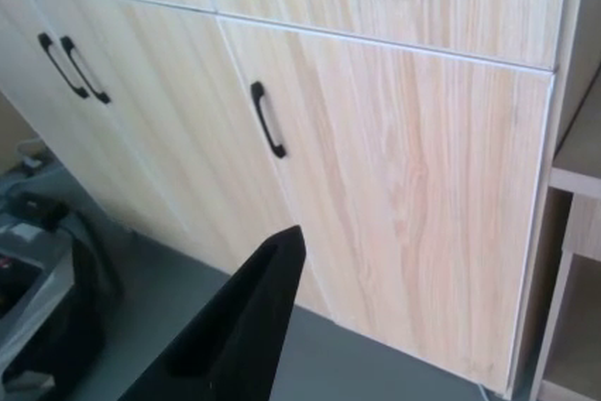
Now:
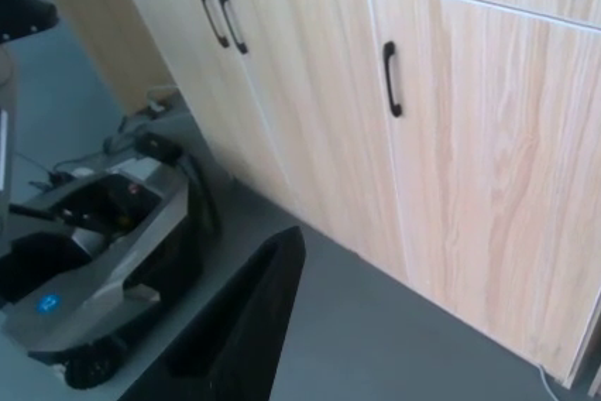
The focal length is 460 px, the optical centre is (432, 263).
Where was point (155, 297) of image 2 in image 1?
[49, 381]
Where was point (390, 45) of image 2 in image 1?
[257, 86]
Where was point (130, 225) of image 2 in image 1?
[5, 305]
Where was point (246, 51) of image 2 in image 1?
[108, 100]
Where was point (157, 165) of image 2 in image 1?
[33, 232]
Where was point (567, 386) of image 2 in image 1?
[508, 398]
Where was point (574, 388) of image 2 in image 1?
[515, 399]
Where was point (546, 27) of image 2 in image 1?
[410, 57]
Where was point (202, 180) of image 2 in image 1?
[94, 238]
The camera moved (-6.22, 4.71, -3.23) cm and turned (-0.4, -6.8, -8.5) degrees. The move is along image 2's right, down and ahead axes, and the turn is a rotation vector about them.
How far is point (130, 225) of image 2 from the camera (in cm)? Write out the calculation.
In image 1: (5, 305)
Lens distortion: too large to triangulate
Depth by eye ≈ 115.9 cm
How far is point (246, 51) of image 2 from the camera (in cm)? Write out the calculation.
In image 1: (108, 100)
Lens distortion: too large to triangulate
Depth by eye ≈ 88.9 cm
